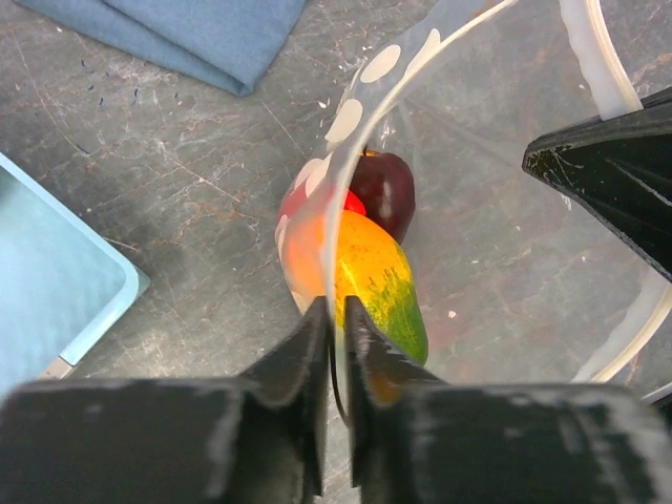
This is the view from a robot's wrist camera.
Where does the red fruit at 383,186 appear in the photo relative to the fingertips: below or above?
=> above
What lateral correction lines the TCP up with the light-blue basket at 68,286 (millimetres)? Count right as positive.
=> -206
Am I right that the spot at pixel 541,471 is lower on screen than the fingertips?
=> yes
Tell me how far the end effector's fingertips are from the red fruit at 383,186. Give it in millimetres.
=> 153
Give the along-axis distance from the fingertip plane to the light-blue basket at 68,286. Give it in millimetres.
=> 99
